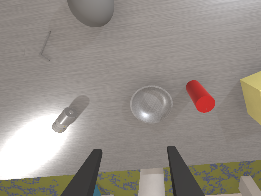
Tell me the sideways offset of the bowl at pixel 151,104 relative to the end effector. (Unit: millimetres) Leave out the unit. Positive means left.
-21
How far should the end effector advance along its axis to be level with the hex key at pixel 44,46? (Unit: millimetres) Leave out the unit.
178
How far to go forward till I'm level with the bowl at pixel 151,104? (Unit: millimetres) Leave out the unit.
146
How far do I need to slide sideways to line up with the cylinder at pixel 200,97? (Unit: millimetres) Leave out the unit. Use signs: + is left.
-85
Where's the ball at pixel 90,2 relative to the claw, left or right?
left
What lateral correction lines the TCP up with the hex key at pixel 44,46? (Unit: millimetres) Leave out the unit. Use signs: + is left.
+154
